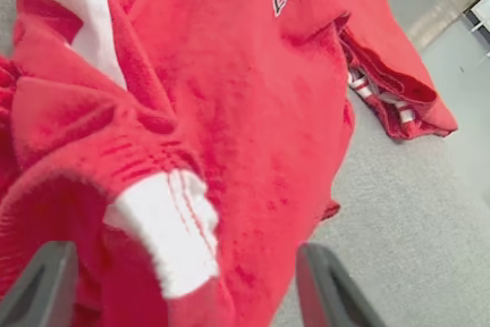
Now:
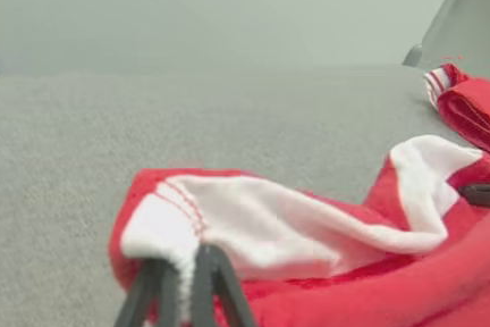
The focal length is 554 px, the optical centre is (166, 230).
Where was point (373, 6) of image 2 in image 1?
out of view
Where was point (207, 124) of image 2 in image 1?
out of view
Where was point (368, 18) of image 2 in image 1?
out of view
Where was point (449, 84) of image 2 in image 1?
out of view
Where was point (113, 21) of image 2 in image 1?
out of view
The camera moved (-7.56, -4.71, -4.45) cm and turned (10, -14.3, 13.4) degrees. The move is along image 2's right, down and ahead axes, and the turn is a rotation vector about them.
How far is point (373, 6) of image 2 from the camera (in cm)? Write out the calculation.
In image 1: out of view, so can't triangulate
Depth by eye ≈ 100.9 cm
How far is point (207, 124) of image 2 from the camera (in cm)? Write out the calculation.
In image 1: out of view, so can't triangulate
Depth by eye ≈ 38.8 cm
